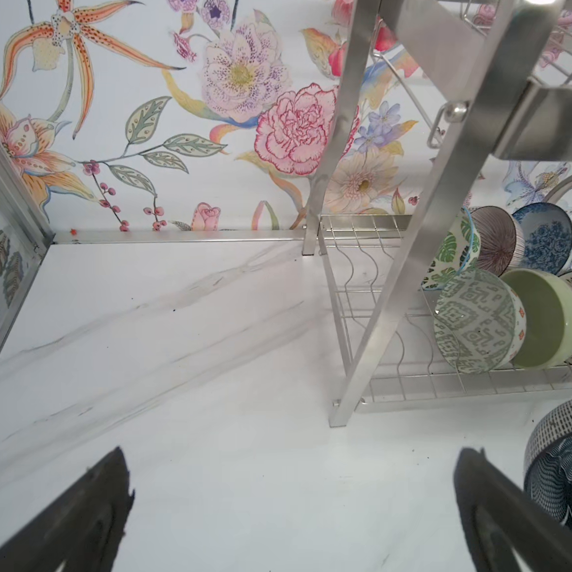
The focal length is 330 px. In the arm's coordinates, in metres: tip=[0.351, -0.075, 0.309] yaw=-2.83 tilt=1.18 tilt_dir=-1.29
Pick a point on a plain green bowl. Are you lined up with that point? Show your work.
Plain green bowl: at (555, 310)
Going straight down, the gripper lands at: (267, 555)
Gap right in the image: about 0.303 m
Gap up in the image: about 0.187 m
Image right, in the arm's axes = (cos(yaw), sin(yaw)) = (cos(-2.83), sin(-2.83)) = (-0.952, -0.307)
Image up, in the arm's axes = (-sin(yaw), cos(yaw)) = (0.307, -0.952)
Move = gap right * image right + gap up * image up = 0.303 * (-0.952, -0.307) + 0.187 * (0.307, -0.952) = (-0.231, -0.271) m
New position = tip + move = (0.351, -0.075) + (-0.231, -0.271) = (0.120, -0.346) m
Distance to move = sqrt((-0.231)^2 + (-0.271)^2) = 0.356 m
Lined up (within 0.02 m)? 0.356 >= 0.02, so no
